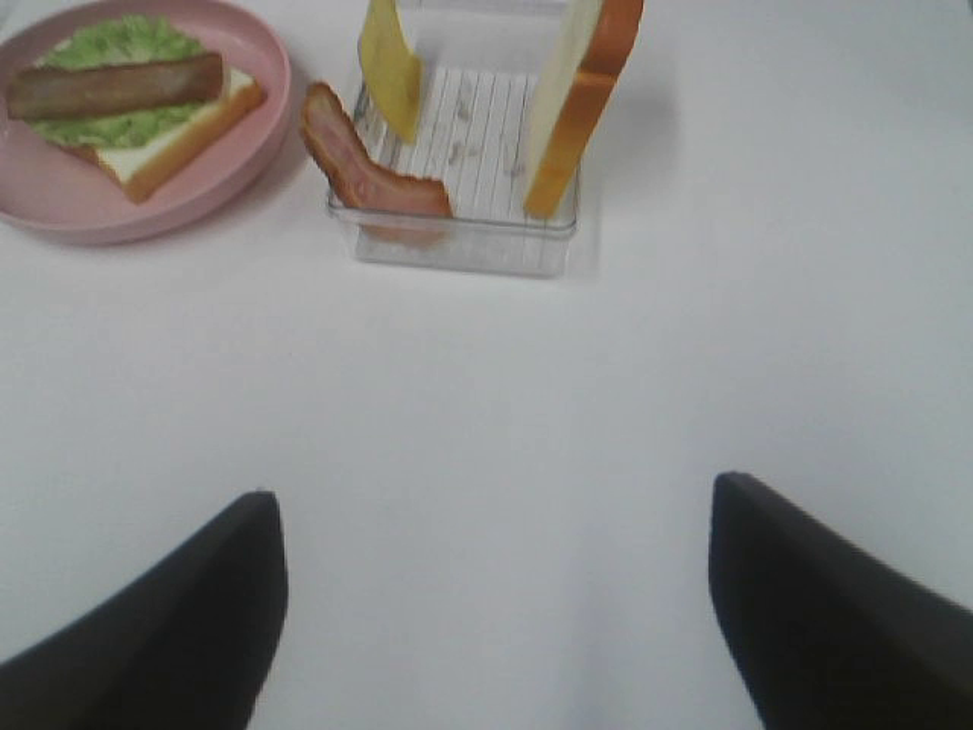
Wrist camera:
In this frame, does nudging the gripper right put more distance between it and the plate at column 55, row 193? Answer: Yes.
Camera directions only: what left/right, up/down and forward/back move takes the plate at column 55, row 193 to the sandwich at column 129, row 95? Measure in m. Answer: 0.040 m right, 0.061 m up and 0.008 m forward.
